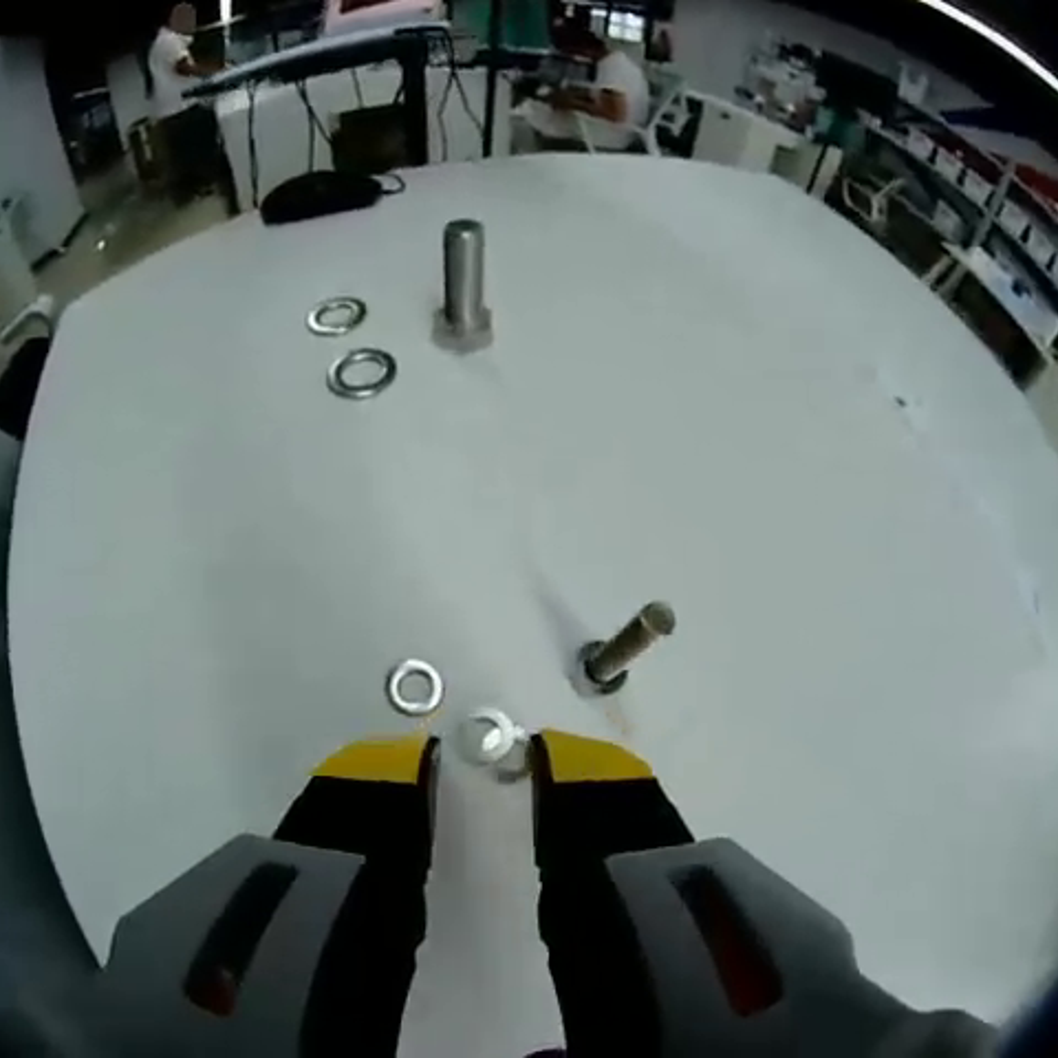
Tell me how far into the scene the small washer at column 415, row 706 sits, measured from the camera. 145 millimetres
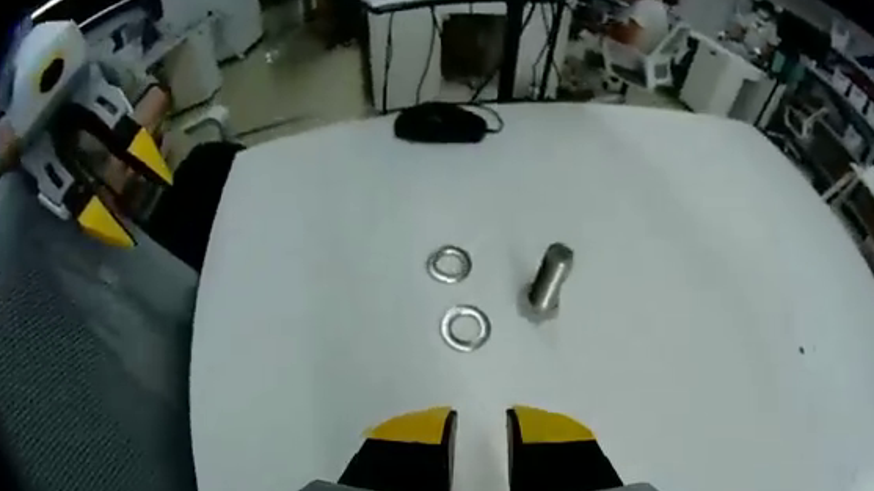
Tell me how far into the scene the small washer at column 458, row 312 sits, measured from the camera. 246 millimetres
